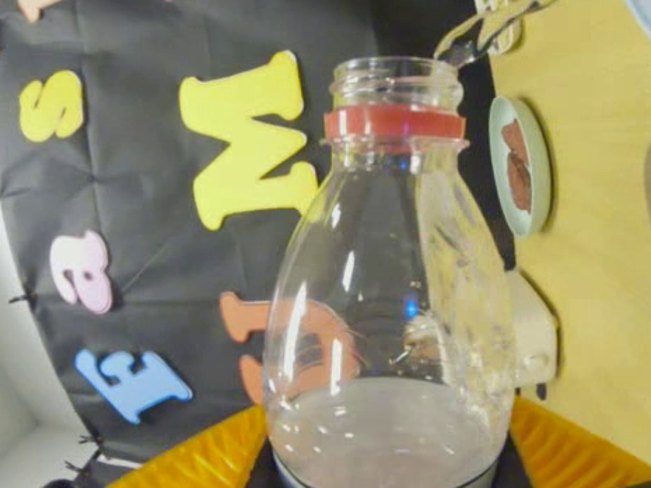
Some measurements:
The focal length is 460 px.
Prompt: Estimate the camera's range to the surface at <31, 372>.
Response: 139.8 centimeters

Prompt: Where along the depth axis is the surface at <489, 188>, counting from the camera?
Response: 75.2 centimeters

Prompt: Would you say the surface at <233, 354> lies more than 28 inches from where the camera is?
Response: yep

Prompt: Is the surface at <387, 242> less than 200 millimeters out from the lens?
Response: yep

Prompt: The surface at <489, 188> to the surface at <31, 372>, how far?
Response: 167.7 centimeters

